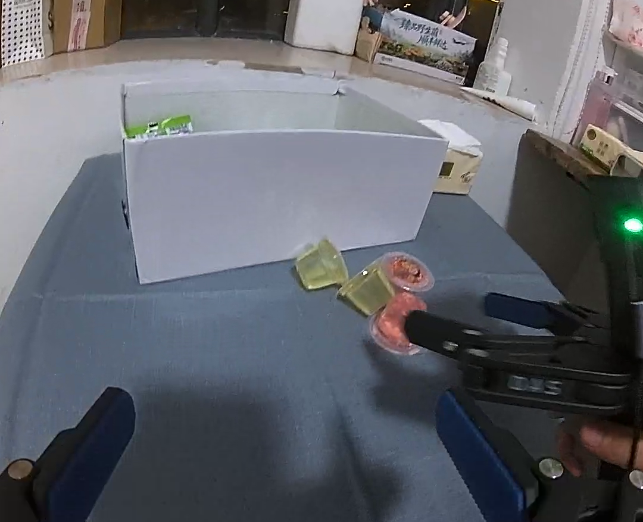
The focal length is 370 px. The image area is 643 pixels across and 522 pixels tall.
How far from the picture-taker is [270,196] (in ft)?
0.868

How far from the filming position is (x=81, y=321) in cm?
21.5

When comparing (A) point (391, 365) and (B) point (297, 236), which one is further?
(B) point (297, 236)

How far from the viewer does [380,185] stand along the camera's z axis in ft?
1.023

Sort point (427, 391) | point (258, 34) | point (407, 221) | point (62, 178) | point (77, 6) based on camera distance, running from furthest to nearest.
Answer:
1. point (258, 34)
2. point (77, 6)
3. point (62, 178)
4. point (407, 221)
5. point (427, 391)

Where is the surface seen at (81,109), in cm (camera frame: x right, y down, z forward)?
(-33.4, -22.4, 40.8)

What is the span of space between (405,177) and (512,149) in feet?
1.784

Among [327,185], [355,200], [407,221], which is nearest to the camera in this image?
[327,185]

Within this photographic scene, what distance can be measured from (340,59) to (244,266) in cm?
62.0

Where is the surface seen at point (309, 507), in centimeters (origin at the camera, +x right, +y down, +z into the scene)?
(-0.4, 12.6, 15.8)

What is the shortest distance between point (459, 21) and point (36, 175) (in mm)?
1048

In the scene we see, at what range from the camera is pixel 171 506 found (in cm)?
14.1

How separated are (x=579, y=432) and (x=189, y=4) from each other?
44.08 inches

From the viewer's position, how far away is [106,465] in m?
0.074

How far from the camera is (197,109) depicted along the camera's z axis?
1.244ft

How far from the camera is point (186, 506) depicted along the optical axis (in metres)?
0.143

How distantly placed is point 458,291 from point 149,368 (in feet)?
0.902

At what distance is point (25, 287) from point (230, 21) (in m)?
0.935

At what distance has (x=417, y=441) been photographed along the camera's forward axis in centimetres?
20.1

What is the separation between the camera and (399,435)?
203 mm

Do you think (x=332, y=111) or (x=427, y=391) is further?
(x=332, y=111)

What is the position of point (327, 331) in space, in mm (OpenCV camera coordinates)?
(5, 51, 261)

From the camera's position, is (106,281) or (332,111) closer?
(106,281)
